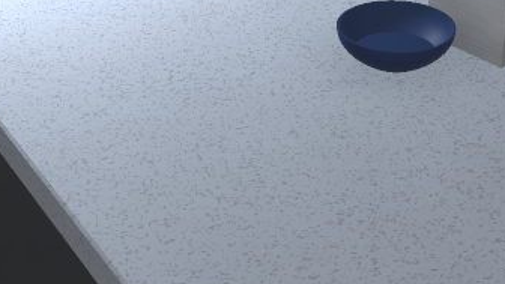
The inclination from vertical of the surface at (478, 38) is 0°.
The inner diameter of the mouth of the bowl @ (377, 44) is 8.4 centimeters.
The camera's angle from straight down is 58°.
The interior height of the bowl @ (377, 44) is 2.1 centimeters.
